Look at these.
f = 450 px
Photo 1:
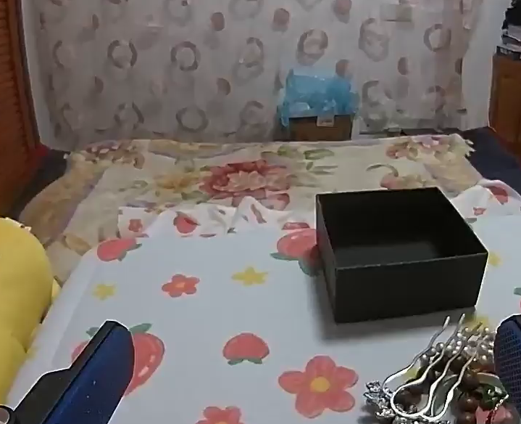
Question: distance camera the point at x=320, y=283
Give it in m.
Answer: 0.41

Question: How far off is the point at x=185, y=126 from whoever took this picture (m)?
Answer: 2.25

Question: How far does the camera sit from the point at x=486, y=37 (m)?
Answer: 2.04

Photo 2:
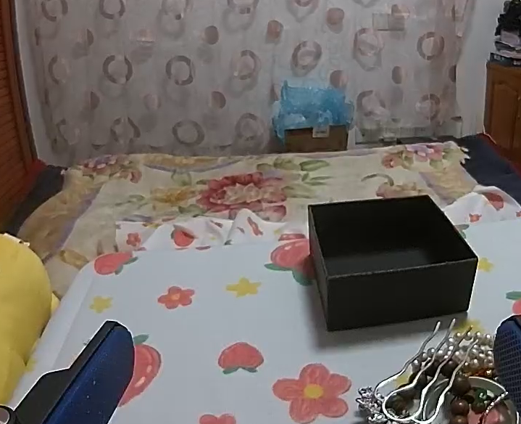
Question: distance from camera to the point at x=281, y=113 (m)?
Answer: 2.19

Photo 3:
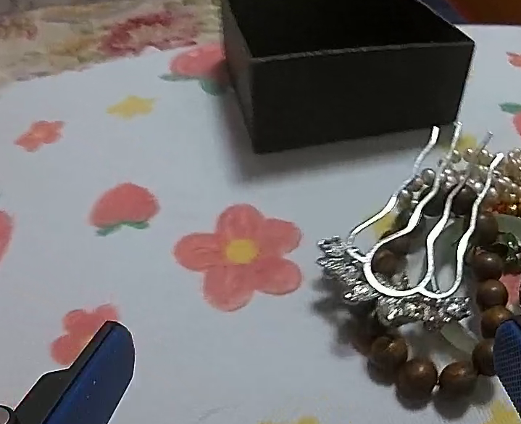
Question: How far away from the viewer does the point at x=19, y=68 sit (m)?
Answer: 0.94

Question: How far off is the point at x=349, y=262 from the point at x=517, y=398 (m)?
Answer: 0.09

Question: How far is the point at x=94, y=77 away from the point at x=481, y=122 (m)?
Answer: 0.28

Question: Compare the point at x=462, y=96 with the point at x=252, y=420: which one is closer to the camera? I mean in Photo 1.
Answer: point at x=252, y=420

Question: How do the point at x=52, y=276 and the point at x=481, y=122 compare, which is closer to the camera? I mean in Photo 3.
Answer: point at x=52, y=276

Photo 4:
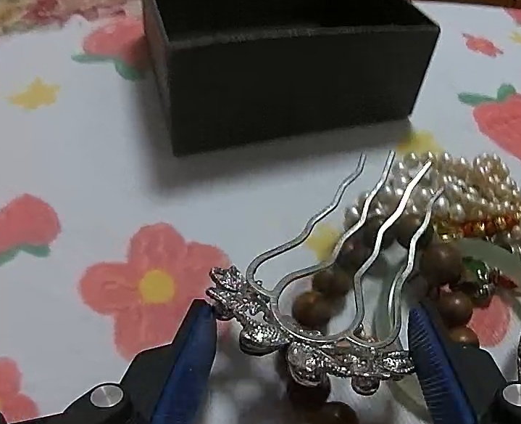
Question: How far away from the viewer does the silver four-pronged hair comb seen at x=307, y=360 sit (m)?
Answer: 0.12

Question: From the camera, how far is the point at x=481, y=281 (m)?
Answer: 0.15

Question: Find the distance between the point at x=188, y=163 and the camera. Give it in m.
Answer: 0.20

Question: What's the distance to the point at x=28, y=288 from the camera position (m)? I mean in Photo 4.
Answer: 0.15

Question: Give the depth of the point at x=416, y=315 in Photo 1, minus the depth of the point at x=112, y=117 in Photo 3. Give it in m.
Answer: 0.07

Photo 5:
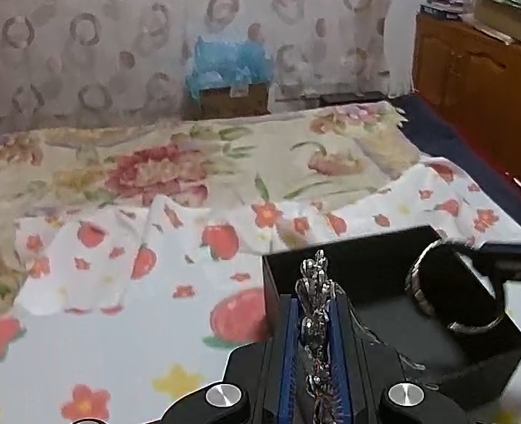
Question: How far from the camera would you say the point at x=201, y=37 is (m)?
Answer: 1.93

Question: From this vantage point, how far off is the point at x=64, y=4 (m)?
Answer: 1.67

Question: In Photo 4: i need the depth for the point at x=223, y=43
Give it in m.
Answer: 0.16

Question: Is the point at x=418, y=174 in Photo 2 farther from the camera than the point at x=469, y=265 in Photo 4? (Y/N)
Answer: Y.

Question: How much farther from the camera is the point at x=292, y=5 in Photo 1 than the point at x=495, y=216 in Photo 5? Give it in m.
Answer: 1.12

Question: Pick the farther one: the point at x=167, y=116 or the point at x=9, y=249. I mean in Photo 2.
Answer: point at x=167, y=116

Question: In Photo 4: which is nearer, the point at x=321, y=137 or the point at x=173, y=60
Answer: point at x=173, y=60

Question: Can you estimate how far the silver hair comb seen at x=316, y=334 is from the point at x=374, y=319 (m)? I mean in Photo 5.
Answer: 0.21

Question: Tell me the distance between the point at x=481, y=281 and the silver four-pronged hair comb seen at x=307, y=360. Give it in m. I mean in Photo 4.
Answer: 0.08

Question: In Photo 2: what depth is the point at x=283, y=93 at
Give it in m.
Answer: 2.19

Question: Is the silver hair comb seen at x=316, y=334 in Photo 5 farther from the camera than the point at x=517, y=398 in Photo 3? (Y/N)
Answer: Y.

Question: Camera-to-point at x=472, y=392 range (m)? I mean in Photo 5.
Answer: 0.22

